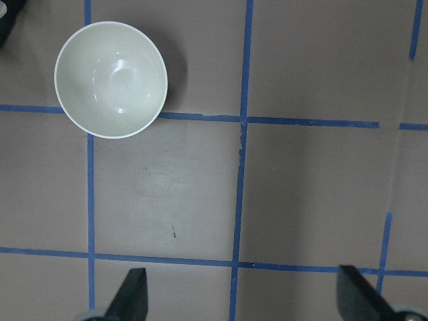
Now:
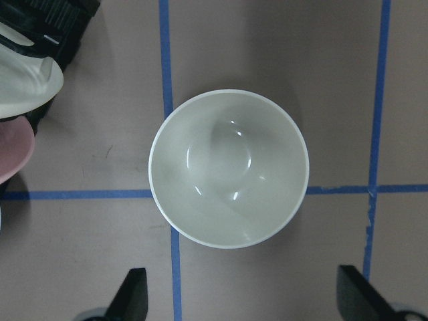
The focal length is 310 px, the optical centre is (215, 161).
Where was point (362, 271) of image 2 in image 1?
[236, 187]
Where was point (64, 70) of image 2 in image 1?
[15, 15]
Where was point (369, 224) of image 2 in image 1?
[241, 147]
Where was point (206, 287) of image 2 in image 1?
[114, 189]
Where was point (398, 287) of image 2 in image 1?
[267, 204]
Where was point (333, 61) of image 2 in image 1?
[209, 15]
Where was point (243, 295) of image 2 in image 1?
[142, 199]
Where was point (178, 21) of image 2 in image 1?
out of view
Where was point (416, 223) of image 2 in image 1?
[280, 150]
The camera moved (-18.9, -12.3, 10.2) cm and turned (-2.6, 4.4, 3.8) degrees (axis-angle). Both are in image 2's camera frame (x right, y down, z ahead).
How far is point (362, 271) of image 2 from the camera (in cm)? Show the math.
Match in image 1: (236, 187)
Lens distortion: small
Without the rotation = (236, 187) rotated by (2.6, -4.4, -3.8) degrees = (213, 172)
Shift in x = 213 - 362 = -149 px
Pixels from centre = 213 - 215 = -2 px
Depth = (focal length * move right - pixels from centre * move ahead) / shift = (310 * (-18.9) - (-2) * 10.2) / (-149) = (-5859 - (-20.4)) / (-149) = -5838.6 / (-149) = 39.2 cm
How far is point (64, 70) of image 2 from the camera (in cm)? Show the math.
Match in image 1: (15, 15)
Lens distortion: small
Without the rotation = (15, 15) rotated by (2.6, -4.4, -3.8) degrees = (-36, 4)
Shift in x = -36 - 64 = -100 px
Pixels from centre = -36 - 215 = -251 px
Depth = (focal length * move right - pixels from centre * move ahead) / shift = (310 * (-18.9) - (-251) * 10.2) / (-100) = (-5859 - (-2560.2)) / (-100) = -3298.8 / (-100) = 33.0 cm
